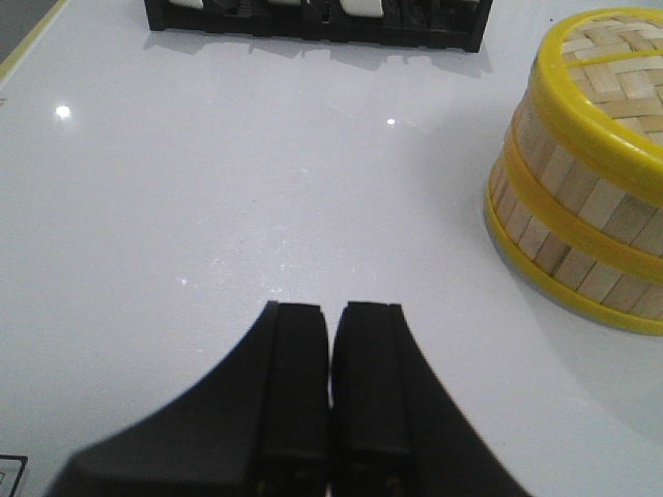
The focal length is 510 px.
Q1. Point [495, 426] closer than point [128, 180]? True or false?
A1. true

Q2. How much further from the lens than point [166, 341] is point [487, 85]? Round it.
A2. 24 cm

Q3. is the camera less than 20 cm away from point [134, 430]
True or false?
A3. true

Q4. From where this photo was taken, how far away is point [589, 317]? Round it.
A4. 37 cm

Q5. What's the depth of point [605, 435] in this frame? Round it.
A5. 32 cm

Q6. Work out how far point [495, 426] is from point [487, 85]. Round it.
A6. 39 cm

